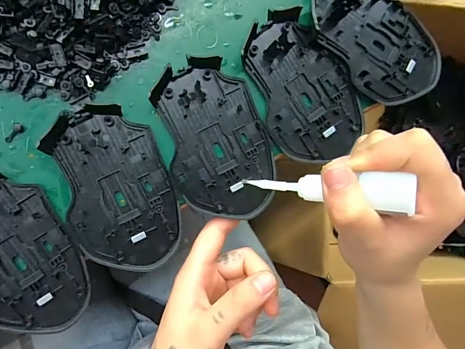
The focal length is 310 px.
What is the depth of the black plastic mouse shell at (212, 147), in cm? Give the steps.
Opposite edges: (190, 56), (238, 218)
Physical size ≈ 11.9 cm
Size in the image = √((238 - 190)² + (218 - 56)²) = 169 px
Depth = focal length × physical size / size in the image = 310 × 11.9 / 169 = 21.8 cm
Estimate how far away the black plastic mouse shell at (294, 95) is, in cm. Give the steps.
Opposite edges: (269, 10), (327, 162)
Physical size ≈ 11.9 cm
Size in the image = √((327 - 269)² + (162 - 10)²) = 163 px
Depth = focal length × physical size / size in the image = 310 × 11.9 / 163 = 22.6 cm
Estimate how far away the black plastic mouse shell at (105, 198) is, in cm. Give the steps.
Opposite edges: (85, 104), (153, 269)
Physical size ≈ 12.2 cm
Size in the image = √((153 - 85)² + (269 - 104)²) = 178 px
Depth = focal length × physical size / size in the image = 310 × 12.2 / 178 = 21.2 cm
